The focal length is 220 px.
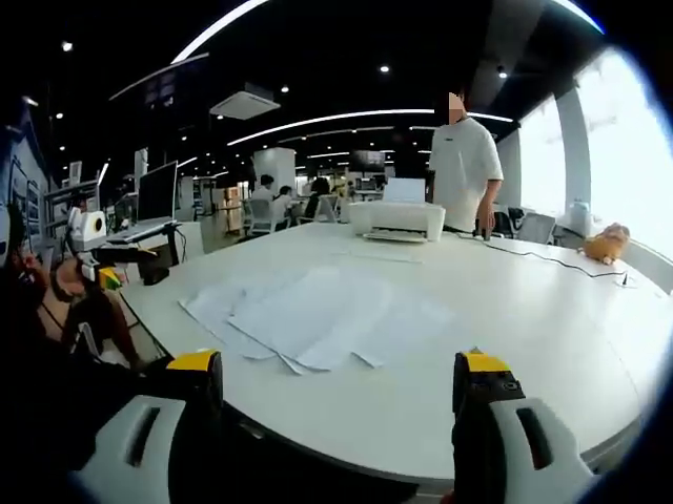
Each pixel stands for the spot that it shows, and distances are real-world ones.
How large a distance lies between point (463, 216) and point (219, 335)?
3.885 ft

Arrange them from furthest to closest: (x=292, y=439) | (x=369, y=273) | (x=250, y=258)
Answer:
(x=250, y=258) > (x=369, y=273) > (x=292, y=439)

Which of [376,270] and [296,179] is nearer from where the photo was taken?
[376,270]

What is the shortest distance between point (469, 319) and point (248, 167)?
5.892 m

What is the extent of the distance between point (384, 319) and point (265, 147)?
6.158m

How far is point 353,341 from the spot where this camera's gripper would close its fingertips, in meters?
0.178

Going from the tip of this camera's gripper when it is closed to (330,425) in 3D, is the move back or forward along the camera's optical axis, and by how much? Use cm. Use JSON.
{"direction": "forward", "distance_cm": 3.6}

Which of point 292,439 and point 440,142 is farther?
point 440,142

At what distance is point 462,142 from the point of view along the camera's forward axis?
950 millimetres

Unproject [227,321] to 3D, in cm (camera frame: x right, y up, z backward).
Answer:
(-18.6, -11.4, -33.1)

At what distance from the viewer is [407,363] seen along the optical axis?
243mm

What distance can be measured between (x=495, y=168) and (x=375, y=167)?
2597 millimetres

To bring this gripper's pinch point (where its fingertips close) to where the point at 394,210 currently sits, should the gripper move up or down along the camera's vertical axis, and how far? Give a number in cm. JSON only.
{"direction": "up", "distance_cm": 24.2}

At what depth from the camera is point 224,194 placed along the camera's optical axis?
15.622 ft

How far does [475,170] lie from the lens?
931 millimetres

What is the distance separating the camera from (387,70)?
1.997 m

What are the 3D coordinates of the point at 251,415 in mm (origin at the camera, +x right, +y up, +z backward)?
(-86, -162, -167)

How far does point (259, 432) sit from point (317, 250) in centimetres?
63.4

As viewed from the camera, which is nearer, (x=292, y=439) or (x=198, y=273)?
(x=292, y=439)

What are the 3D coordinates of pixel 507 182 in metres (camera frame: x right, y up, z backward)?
(3.857, 1.647, -3.721)

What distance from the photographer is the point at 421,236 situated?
34.68 inches

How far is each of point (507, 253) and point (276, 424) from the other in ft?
3.013

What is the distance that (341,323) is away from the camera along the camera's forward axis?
1.103ft

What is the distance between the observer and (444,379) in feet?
0.681

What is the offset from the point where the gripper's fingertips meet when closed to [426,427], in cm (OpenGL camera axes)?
(7.4, -11.0, -2.2)

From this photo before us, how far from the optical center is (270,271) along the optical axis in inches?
22.32

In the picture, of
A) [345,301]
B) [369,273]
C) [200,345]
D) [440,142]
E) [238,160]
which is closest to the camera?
[200,345]
